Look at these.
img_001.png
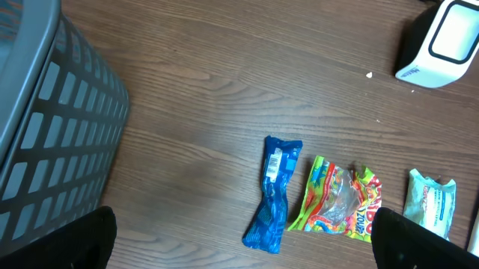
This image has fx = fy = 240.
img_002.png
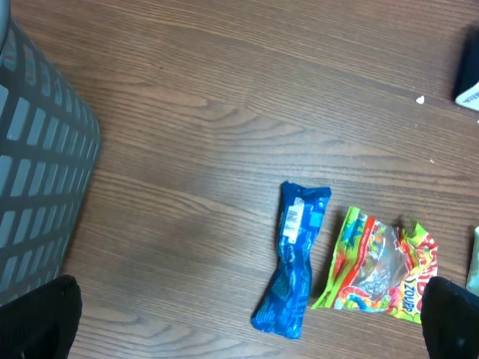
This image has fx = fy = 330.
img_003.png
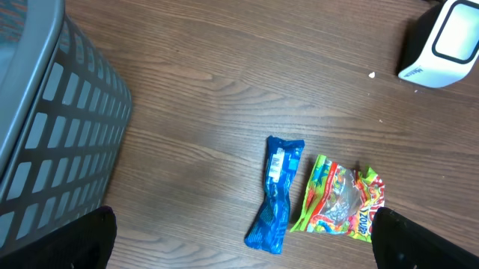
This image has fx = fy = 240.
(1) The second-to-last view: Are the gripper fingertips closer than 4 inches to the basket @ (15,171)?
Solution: No
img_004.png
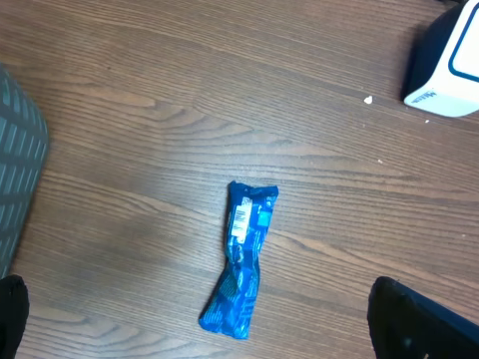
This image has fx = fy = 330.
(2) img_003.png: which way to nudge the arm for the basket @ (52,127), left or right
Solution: Aligning the TCP with the basket @ (52,127) requires a shift to the left.
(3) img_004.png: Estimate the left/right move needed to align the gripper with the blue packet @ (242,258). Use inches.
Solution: Centering the tool tip on the blue packet @ (242,258) calls for a sideways translation of 2.3 inches to the right.
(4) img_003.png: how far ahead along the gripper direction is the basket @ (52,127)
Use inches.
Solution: The approach depth from the fingertips to the basket @ (52,127) is about 4.1 inches.
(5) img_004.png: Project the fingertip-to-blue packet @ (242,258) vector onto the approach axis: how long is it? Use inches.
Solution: Moving straight along its axis, the tool tip reaches the level of the blue packet @ (242,258) after 9.1 inches.
